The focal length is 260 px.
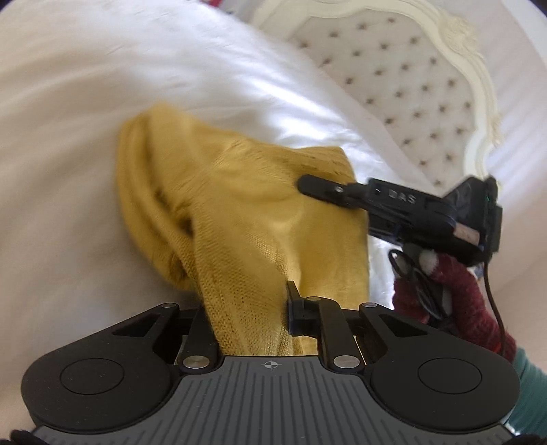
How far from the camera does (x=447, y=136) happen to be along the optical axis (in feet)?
3.871

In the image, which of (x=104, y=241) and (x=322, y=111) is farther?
(x=322, y=111)

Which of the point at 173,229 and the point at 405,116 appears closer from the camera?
the point at 173,229

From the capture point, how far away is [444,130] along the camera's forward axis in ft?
3.827

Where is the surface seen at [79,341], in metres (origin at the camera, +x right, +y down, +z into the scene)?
(-0.060, 0.036, 0.058)

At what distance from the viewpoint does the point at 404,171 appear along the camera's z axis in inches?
37.31

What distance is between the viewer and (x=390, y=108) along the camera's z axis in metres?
1.226

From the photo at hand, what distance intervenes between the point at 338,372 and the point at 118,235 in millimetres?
140

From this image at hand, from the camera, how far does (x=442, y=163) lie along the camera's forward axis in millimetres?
1269

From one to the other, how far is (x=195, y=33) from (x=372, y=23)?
3.820 ft

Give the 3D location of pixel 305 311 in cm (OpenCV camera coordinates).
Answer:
(1.5, 3.4, 10.1)

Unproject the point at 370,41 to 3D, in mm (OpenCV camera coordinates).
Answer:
(558, -1041, 1056)

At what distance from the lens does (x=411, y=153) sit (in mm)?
1314

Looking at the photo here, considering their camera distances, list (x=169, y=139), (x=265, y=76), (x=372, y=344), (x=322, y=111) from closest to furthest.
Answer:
(x=372, y=344) < (x=169, y=139) < (x=265, y=76) < (x=322, y=111)

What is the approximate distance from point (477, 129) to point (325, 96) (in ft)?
3.575

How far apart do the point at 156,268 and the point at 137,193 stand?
49 millimetres

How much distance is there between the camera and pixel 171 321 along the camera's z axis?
83 millimetres

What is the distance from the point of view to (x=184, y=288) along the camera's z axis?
136 mm

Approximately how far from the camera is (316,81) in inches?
34.61

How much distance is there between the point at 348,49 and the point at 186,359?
155.7cm

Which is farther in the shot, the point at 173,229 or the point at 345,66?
the point at 345,66

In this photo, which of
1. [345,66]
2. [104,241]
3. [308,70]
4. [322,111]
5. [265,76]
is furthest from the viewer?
[345,66]

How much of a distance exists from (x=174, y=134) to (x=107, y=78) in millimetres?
145
